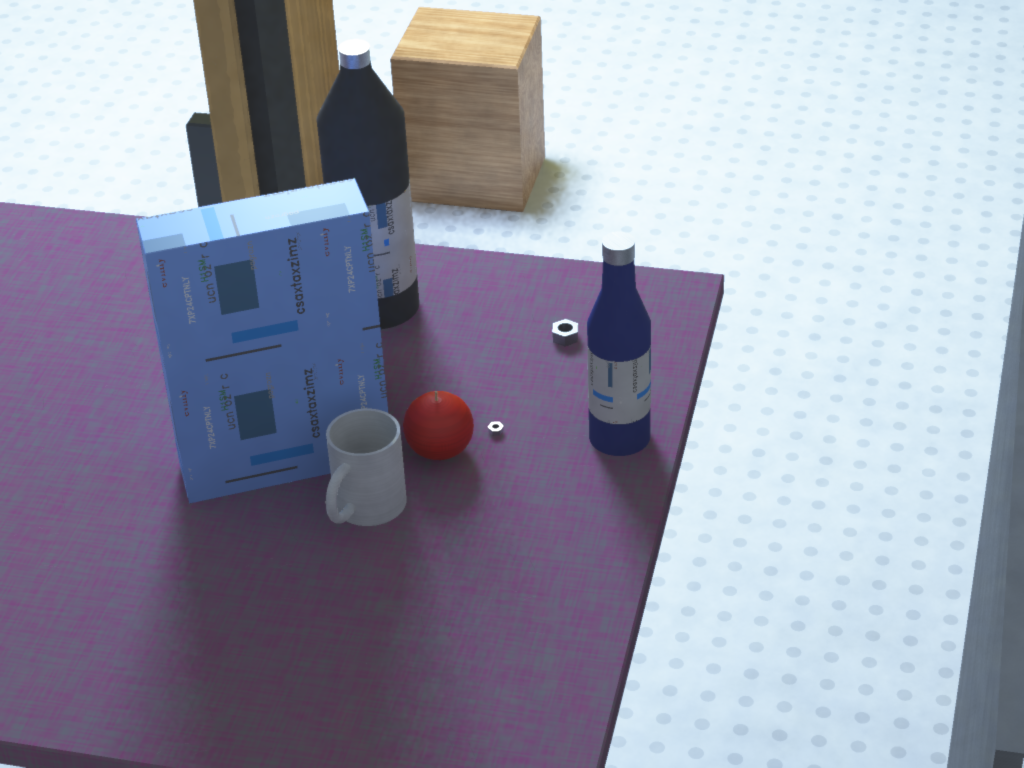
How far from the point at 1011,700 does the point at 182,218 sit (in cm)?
82.3

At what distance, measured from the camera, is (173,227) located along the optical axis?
182.3 cm

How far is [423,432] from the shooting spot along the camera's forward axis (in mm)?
1970

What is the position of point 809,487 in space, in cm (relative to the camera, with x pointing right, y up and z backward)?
(45.3, -15.8, -315.9)

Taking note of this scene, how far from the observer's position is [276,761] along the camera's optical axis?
67.47 inches

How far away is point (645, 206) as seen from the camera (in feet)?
12.41

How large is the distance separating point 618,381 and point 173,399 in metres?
0.41

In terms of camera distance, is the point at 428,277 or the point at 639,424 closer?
the point at 639,424

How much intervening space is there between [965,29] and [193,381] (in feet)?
9.05

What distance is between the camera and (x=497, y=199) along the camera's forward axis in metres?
3.77

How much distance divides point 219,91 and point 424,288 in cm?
117.1

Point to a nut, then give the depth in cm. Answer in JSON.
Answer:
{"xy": [565, 332], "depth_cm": 214.0}

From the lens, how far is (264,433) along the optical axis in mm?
1946

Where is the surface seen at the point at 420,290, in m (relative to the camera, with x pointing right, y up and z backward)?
(-0.098, 0.101, -2.231)

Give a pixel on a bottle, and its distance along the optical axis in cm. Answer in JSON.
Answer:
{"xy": [379, 171], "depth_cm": 206.2}

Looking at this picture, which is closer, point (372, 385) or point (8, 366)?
point (372, 385)

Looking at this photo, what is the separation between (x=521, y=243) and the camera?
12.147 ft

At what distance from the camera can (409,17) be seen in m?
4.38

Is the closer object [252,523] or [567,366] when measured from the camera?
[252,523]
